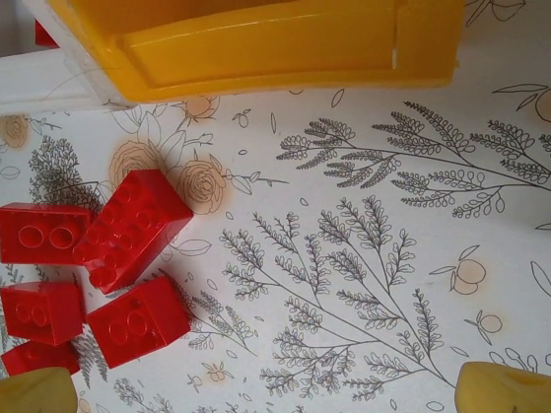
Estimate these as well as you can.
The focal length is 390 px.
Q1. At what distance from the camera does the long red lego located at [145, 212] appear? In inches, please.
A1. About 6.9 in

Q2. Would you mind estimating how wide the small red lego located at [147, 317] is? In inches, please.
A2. About 1.2 in

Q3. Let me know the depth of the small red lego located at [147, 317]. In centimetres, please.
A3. About 18.7 cm

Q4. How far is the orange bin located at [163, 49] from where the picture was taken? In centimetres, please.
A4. About 12.8 cm

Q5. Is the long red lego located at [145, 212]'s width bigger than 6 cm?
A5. Nope

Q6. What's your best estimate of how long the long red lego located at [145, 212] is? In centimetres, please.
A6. About 6.2 cm

